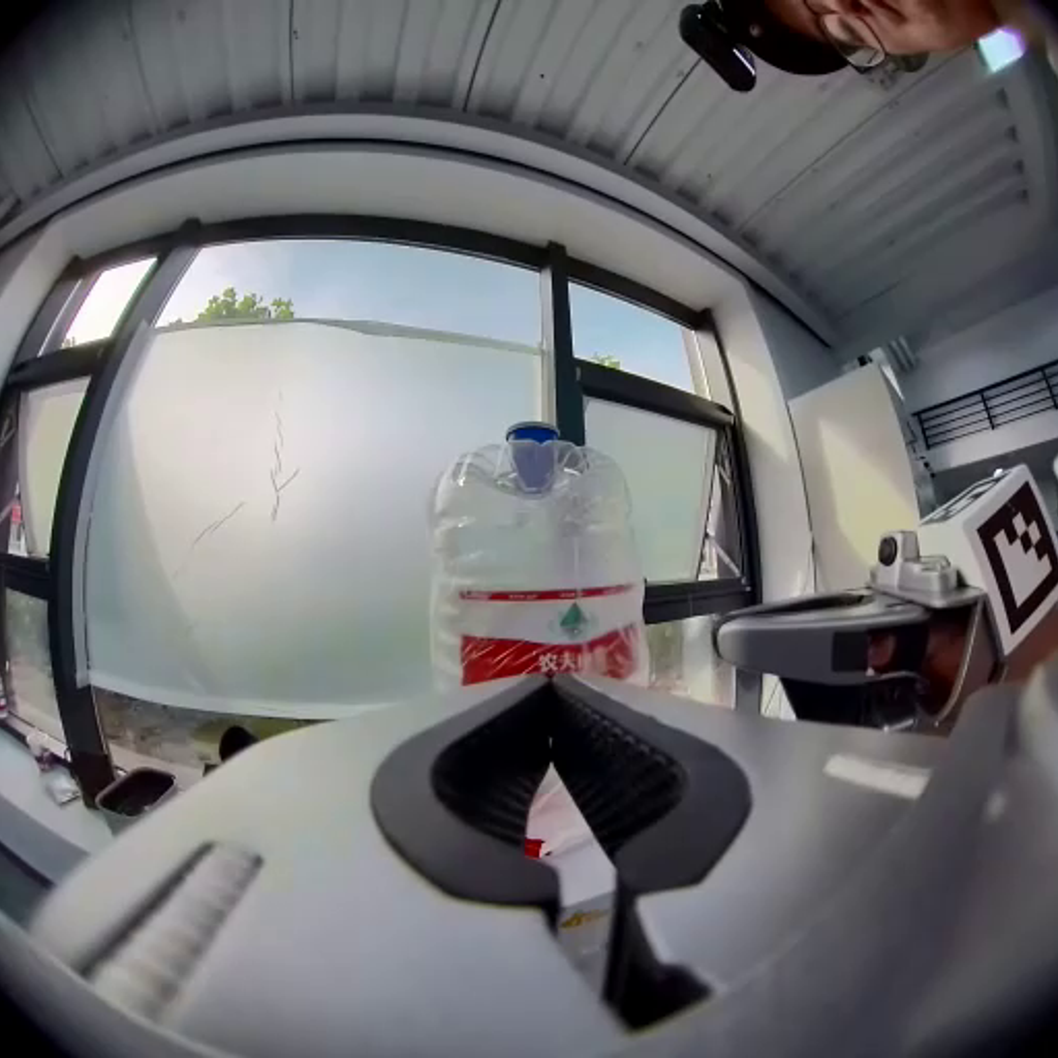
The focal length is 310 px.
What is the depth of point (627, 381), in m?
1.143
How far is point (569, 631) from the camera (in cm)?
27.0
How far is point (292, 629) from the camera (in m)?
0.697
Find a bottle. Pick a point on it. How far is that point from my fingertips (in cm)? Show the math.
Where the fingertips would meet: pixel (574, 671), depth ~ 11.0 cm
Bottle: pixel (538, 567), depth ~ 27.7 cm
Forward = object depth - fingertip depth = 27.7 - 11.0 = 16.7 cm
Right of the fingertips ~ -2.1 cm
Down from the fingertips ~ -1.8 cm
Total distance = sqrt(forward**2 + right**2 + down**2) = sqrt(16.7**2 + (-2.1)**2 + (-1.8)**2) = 16.9 cm
